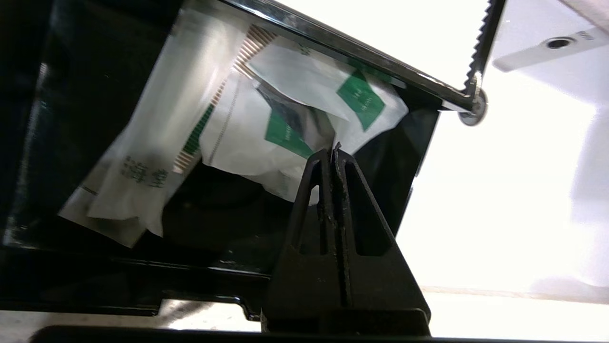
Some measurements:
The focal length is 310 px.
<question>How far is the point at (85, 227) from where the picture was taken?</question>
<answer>around 16.4 cm</answer>
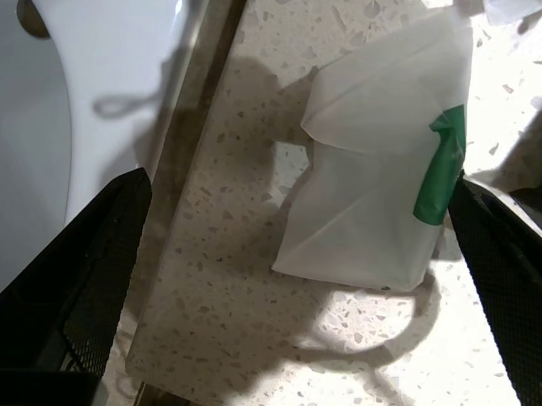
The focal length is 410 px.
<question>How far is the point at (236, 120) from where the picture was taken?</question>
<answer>around 13.8 cm</answer>
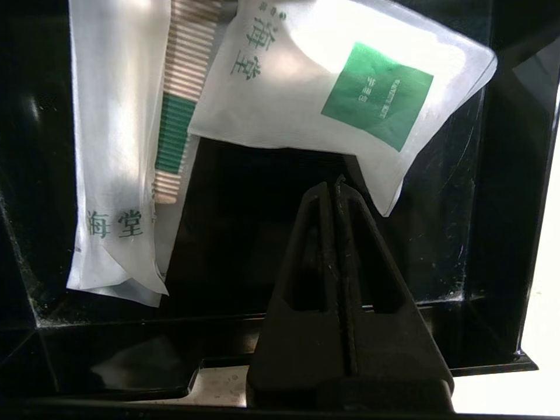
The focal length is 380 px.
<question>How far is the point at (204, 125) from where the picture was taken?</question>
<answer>around 14.2 cm</answer>
